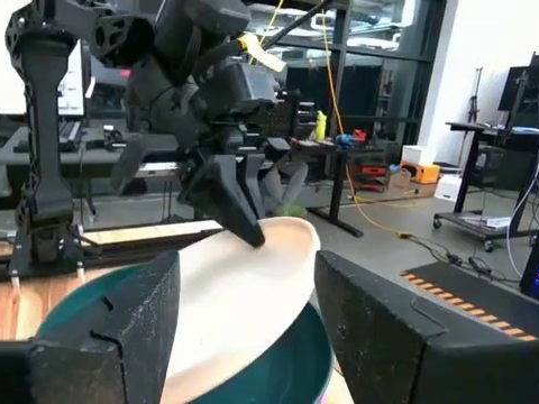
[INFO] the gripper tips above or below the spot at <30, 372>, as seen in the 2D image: above
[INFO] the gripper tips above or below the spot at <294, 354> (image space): above
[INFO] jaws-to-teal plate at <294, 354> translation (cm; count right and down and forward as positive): +4.3, +13.6, +10.9
